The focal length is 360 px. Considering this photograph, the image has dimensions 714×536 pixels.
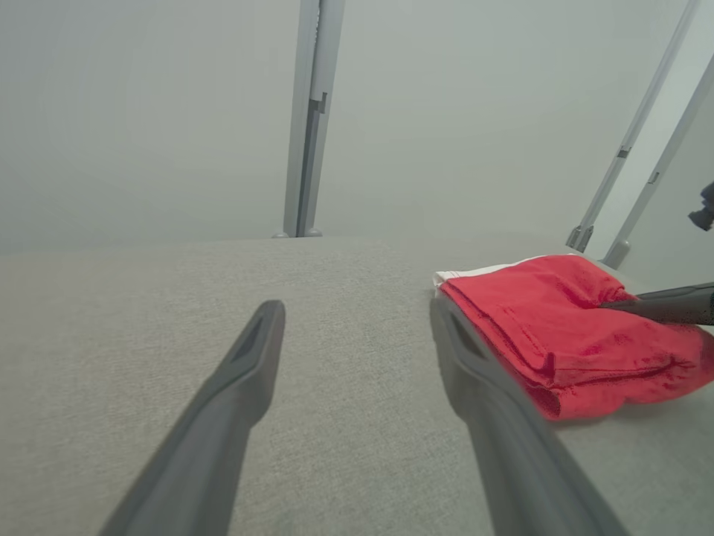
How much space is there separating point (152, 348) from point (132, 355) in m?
0.01

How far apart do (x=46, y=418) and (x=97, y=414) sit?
22 mm

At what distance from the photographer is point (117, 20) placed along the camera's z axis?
1.552 feet

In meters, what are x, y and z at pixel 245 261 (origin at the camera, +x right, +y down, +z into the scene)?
(-0.107, -0.006, 0.353)

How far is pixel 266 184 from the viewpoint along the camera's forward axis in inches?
26.53

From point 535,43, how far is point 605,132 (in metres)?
0.41

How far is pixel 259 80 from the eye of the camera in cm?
58.6

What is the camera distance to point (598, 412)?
0.753 ft

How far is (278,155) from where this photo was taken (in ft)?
2.16

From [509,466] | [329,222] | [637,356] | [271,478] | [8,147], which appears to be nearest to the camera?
[509,466]

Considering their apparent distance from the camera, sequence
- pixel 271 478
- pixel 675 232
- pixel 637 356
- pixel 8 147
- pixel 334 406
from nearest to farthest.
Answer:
pixel 271 478
pixel 334 406
pixel 637 356
pixel 8 147
pixel 675 232

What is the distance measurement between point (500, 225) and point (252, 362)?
1052mm

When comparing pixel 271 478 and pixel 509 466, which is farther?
pixel 271 478

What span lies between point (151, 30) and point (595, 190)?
3.965ft

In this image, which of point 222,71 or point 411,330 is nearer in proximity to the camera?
point 411,330

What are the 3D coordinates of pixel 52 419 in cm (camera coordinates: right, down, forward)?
(-15.0, 7.5, 17.5)

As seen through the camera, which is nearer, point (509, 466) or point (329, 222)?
point (509, 466)

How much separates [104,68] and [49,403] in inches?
19.20

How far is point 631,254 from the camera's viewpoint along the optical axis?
1.07 m

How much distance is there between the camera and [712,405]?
27.8 centimetres

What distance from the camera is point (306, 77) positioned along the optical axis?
0.62 metres

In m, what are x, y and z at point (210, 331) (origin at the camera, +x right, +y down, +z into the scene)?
(-0.099, 0.043, 0.249)

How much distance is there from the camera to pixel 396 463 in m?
0.19
